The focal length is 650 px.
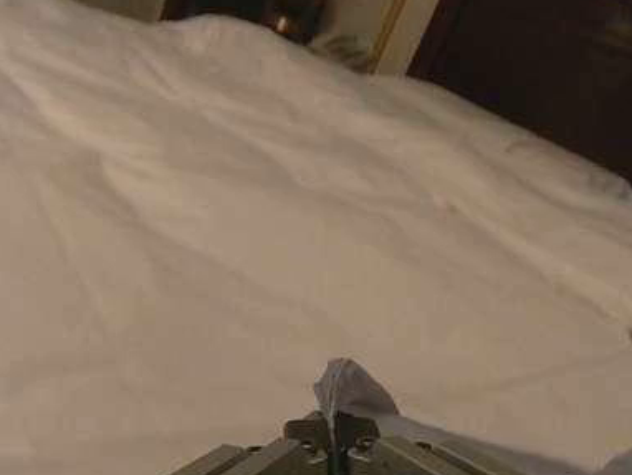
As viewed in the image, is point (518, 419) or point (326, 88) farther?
point (326, 88)

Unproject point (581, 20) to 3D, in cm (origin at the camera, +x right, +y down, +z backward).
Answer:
(74.1, -60.4, -188.7)

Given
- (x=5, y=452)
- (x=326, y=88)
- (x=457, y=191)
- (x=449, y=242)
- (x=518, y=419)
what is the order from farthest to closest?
(x=326, y=88) > (x=457, y=191) > (x=449, y=242) > (x=518, y=419) > (x=5, y=452)

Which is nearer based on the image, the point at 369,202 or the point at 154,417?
the point at 154,417

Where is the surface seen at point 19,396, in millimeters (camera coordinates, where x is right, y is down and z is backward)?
(-123, 66, -260)

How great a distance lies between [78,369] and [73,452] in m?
0.048

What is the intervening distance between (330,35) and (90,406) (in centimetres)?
219.3

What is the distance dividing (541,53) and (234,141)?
4.821ft

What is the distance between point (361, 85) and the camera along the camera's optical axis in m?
1.467

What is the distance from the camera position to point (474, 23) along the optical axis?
83.81 inches

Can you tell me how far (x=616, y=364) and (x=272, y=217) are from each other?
13.61 inches

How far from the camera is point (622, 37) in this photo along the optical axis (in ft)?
5.929

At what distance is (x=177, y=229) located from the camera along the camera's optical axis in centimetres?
47.1

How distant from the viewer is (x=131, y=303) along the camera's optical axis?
34.7cm

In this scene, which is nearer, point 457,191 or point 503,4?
point 457,191

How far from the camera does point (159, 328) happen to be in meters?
0.343

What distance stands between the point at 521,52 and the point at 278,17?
0.921 meters

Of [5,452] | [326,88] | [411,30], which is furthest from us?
[411,30]

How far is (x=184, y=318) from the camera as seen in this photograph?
36.4cm

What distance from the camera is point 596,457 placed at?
42.9 cm

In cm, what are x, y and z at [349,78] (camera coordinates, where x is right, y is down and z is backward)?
(7.4, -35.4, -149.0)

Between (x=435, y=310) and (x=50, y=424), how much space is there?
354 mm

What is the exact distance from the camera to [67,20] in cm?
107.4
